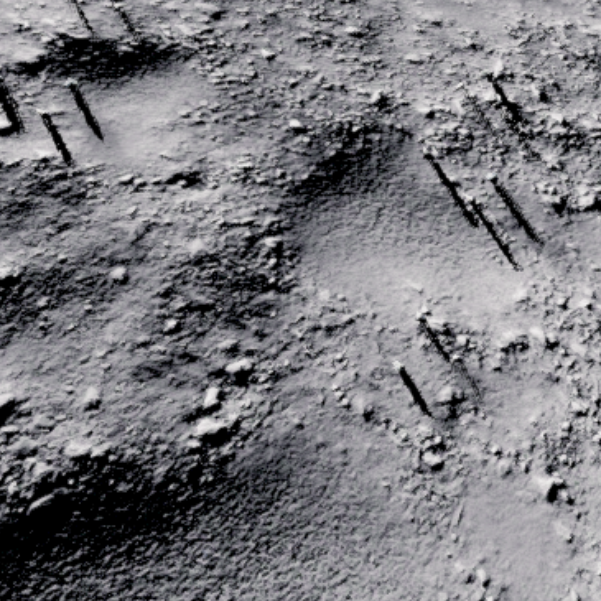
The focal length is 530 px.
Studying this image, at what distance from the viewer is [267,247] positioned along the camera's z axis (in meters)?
1.89

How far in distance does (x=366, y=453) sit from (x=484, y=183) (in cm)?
146

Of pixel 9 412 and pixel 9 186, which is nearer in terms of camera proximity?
pixel 9 412

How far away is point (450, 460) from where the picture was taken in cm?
162

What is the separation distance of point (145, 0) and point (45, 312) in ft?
6.03

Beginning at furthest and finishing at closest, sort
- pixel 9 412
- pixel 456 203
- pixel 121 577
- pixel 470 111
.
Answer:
pixel 470 111 > pixel 456 203 > pixel 9 412 > pixel 121 577

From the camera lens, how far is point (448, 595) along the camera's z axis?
140 centimetres

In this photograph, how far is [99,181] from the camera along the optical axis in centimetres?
184

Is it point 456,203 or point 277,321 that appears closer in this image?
point 277,321

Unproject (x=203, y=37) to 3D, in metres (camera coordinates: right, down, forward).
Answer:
(-0.48, -1.28, 2.50)

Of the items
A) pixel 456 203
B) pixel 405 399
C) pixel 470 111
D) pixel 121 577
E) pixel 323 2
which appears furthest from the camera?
pixel 323 2

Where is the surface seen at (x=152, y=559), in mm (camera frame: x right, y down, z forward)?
(-360, 618, 1233)

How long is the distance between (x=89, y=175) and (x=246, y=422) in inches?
42.0

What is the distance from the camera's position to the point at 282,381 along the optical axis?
5.26 feet

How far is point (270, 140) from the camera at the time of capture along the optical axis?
2.23 meters

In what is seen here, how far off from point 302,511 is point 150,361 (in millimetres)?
592

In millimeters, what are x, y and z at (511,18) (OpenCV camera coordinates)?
(1332, -1818, 3555)

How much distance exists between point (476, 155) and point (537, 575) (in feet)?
5.85

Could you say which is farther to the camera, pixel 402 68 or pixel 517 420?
pixel 402 68

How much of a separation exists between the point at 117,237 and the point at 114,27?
1.25 metres

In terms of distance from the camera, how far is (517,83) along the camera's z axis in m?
3.08

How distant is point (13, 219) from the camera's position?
1.65 m

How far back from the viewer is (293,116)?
237 centimetres
